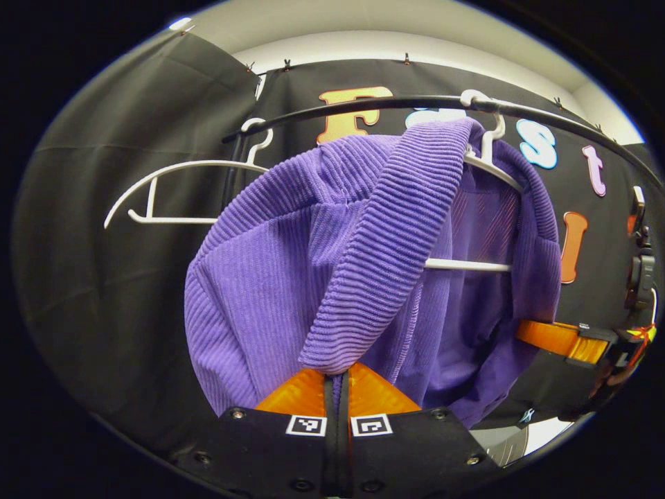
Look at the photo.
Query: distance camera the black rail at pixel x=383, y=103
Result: 17.8 cm
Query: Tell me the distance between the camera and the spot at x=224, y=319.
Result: 10.8 cm
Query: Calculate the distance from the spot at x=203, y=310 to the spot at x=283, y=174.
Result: 9.5 cm
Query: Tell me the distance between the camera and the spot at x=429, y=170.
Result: 9.1 cm
